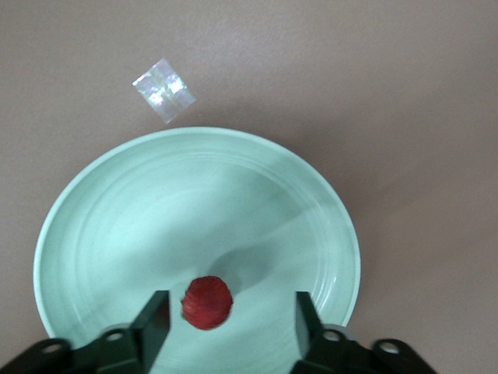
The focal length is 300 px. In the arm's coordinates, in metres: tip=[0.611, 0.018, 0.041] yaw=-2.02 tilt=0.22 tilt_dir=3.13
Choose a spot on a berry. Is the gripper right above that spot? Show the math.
Berry: at (207, 301)
Where the gripper would land: (230, 263)
Offset right in the image ≈ -0.015 m
Offset up in the image ≈ -0.012 m
Image right, in the arm's axes = (cos(yaw), sin(yaw)) = (cos(-2.02), sin(-2.02)) = (-0.434, -0.901)
Image up, in the arm's axes = (-sin(yaw), cos(yaw)) = (0.901, -0.434)
Move = offset right × image right + offset up × image up = -0.015 × (-0.434, -0.901) + (-0.012) × (0.901, -0.434) = (-0.004, 0.019) m
New position = tip + move = (0.611, 0.018) + (-0.004, 0.019) = (0.607, 0.037) m
Distance to move = √((-0.004)² + 0.019²) = 0.019 m
Lined up (within 0.02 m)? 0.019 < 0.02, so yes
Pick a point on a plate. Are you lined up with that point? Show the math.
Plate: at (101, 234)
Where the gripper would land: (230, 263)
Offset right in the image ≈ -0.081 m
Offset up in the image ≈ 0.028 m
Image right, in the arm's axes = (cos(yaw), sin(yaw)) = (cos(-2.02), sin(-2.02)) = (-0.434, -0.901)
Image up, in the arm's axes = (-sin(yaw), cos(yaw)) = (0.901, -0.434)
Move = offset right × image right + offset up × image up = -0.081 × (-0.434, -0.901) + 0.028 × (0.901, -0.434) = (0.060, 0.061) m
New position = tip + move = (0.611, 0.018) + (0.060, 0.061) = (0.671, 0.079) m
Distance to move = √(0.060² + 0.061²) = 0.086 m
Lined up (within 0.02 m)? 0.086 ≥ 0.02, so no
